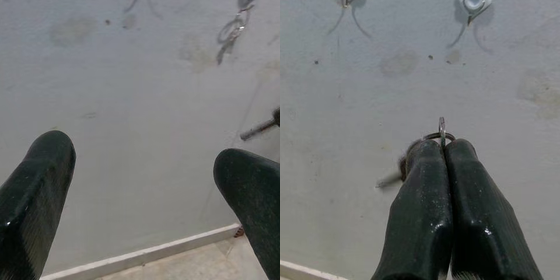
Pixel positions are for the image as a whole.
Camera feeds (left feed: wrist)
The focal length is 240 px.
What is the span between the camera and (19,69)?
393mm

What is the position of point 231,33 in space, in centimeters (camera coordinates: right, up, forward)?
(19.8, 23.2, 52.1)

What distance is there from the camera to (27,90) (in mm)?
417

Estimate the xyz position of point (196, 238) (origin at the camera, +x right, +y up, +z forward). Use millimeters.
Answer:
(235, -408, 994)

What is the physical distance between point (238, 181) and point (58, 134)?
0.073m

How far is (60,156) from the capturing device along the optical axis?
3.26 inches

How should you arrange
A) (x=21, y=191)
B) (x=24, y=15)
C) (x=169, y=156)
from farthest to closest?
(x=169, y=156) → (x=24, y=15) → (x=21, y=191)

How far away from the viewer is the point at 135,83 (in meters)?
0.494

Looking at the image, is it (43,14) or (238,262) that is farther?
(238,262)

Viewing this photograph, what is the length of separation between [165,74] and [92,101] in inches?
6.53

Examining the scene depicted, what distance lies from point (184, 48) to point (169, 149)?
0.861 feet

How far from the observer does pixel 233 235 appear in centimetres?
111.3

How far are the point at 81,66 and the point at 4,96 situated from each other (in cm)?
14.6

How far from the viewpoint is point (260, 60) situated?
60.1cm

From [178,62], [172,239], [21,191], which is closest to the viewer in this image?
[21,191]

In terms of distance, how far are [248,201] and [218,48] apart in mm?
519

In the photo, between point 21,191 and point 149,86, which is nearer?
point 21,191

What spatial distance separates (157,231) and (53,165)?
0.862 meters

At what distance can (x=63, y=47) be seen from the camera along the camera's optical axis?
15.84 inches

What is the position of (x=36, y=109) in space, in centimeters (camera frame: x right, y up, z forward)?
(-19.6, 5.8, 44.1)

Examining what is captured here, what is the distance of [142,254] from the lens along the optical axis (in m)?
0.892

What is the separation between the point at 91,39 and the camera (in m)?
0.413

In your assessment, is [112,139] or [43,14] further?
[112,139]
